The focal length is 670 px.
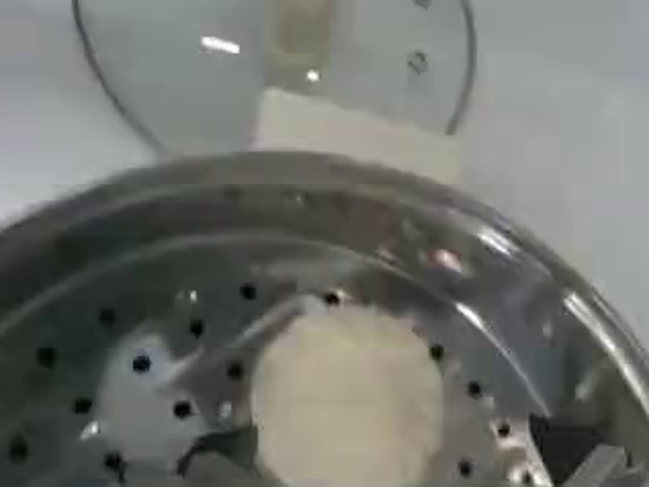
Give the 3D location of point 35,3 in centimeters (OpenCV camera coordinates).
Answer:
(-18.6, -15.5, 45.0)

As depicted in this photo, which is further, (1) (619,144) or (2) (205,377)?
(1) (619,144)

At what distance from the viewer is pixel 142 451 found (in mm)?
242

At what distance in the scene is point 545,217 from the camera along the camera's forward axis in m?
0.50

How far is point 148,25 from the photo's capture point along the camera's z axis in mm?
464

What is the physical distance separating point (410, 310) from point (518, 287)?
0.06 metres

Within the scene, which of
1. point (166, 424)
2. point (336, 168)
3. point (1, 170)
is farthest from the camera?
point (1, 170)

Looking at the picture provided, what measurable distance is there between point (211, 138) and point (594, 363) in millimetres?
297

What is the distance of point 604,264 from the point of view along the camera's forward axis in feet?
1.64

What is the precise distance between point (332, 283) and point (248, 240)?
3.9cm

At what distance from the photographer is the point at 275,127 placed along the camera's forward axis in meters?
0.24

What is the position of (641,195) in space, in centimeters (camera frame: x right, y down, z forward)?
(25.8, -3.9, 52.7)

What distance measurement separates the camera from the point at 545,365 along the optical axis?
10.51 inches

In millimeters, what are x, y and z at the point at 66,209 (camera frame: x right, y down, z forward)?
(-71, -9, 190)

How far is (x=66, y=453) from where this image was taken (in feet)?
0.78

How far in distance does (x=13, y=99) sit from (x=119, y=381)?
256 millimetres

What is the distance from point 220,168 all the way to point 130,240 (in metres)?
0.06

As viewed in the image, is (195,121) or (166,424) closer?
(166,424)

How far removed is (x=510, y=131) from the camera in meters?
0.51

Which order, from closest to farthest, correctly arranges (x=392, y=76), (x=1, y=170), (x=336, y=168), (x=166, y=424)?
(x=336, y=168) → (x=166, y=424) → (x=1, y=170) → (x=392, y=76)

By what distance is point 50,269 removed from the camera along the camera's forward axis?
0.789 ft

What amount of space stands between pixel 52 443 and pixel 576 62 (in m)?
0.49

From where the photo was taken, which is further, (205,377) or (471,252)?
(205,377)
